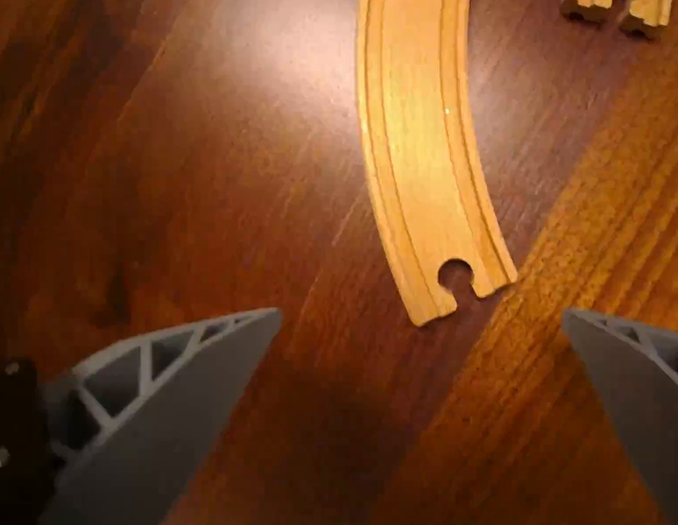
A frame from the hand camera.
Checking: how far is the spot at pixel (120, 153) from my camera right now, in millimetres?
~176 millimetres
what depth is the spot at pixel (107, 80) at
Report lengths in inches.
~6.9 inches
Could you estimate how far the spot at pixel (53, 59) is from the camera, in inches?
~7.0 inches
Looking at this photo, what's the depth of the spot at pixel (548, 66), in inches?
~5.5 inches
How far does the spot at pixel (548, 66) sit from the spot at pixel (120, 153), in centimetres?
~17.3 centimetres
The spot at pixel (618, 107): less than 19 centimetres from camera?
yes
